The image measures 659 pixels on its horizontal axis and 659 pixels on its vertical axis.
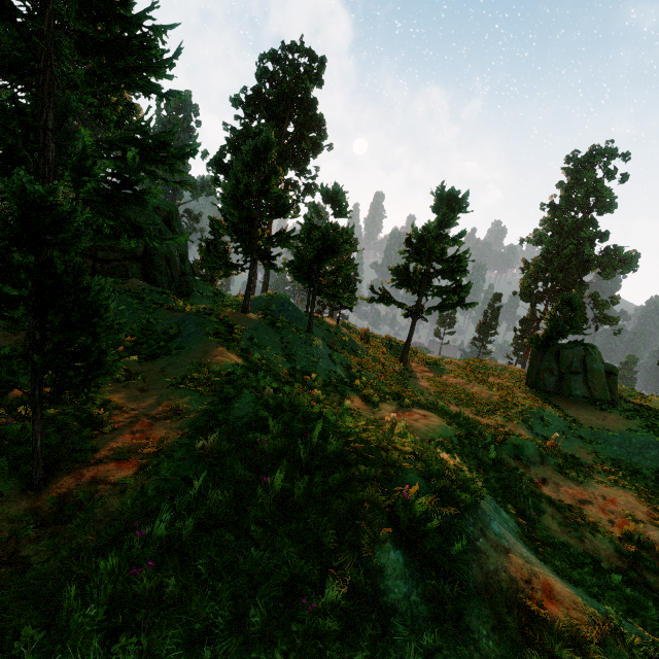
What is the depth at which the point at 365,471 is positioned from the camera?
4.30 m

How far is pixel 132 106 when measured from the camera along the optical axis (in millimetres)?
30391

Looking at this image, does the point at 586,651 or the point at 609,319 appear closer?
the point at 586,651

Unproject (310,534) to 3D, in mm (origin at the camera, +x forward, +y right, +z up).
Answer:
(3443, -199, -2147)

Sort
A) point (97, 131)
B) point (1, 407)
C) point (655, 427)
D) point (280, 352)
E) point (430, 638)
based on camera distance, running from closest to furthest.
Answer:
point (430, 638), point (1, 407), point (280, 352), point (655, 427), point (97, 131)

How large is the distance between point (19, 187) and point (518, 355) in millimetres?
79847

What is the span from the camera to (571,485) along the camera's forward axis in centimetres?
1140

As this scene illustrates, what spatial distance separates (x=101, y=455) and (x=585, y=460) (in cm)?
1854

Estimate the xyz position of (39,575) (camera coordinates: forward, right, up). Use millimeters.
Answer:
(2836, -2495, -2114)

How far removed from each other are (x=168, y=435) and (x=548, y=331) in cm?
2281

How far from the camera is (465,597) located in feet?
11.1

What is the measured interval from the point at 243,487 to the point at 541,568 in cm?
402

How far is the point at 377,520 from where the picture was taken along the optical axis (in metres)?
3.55

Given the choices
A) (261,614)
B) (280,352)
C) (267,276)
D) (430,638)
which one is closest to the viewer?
(261,614)

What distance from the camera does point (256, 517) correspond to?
141 inches

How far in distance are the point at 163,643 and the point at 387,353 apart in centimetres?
2113

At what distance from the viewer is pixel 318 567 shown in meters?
3.08

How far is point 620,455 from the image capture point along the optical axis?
15789 mm

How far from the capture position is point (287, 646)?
2.52 meters

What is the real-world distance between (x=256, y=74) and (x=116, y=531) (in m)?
36.1

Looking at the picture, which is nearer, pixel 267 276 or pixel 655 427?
pixel 655 427

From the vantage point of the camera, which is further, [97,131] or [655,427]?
[97,131]

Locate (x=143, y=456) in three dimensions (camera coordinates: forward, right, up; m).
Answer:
(4.93, -2.78, -1.90)
